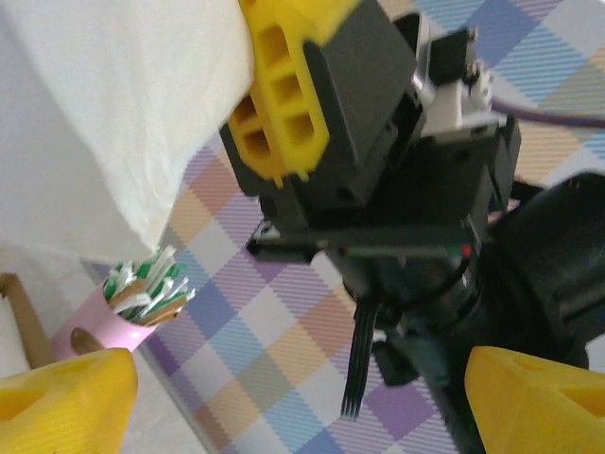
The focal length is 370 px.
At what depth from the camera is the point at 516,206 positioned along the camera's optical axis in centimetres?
18.2

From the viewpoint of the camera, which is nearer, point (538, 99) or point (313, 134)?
point (313, 134)

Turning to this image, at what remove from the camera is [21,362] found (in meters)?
0.486

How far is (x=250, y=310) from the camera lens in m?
0.716

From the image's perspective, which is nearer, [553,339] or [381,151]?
[381,151]

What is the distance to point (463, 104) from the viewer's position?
184mm

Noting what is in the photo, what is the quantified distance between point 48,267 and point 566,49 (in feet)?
3.041

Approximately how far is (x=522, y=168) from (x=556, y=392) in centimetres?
58.7

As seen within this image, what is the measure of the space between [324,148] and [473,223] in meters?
0.044

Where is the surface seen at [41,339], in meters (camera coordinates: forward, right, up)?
(0.509, -0.355, -0.153)

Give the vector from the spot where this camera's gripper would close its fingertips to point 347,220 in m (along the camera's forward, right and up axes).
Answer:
(0.025, 0.015, 0.038)

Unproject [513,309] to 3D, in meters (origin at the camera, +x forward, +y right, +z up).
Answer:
(0.170, 0.100, -0.038)

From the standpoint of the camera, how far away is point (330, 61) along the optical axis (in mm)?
92

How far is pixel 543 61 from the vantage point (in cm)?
55.5

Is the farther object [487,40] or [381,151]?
[487,40]

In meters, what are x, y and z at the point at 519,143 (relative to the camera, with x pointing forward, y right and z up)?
(0.133, 0.080, 0.031)

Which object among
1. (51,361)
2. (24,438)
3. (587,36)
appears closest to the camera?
(24,438)

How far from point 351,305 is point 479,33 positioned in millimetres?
490

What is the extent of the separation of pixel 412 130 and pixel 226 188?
2.072ft

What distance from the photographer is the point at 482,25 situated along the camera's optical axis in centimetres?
58.3

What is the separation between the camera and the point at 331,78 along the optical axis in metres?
0.093

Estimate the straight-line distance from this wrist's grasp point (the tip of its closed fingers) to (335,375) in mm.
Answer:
615

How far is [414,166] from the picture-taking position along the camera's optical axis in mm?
125

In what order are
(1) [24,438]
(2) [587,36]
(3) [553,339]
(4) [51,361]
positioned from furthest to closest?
(2) [587,36] → (4) [51,361] → (3) [553,339] → (1) [24,438]

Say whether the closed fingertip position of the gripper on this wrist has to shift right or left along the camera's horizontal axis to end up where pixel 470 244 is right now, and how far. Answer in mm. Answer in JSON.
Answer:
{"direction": "right", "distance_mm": 45}

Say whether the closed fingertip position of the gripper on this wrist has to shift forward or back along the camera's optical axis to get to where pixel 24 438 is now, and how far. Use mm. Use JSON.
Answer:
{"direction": "back", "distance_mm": 35}

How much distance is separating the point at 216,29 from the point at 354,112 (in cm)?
3.9
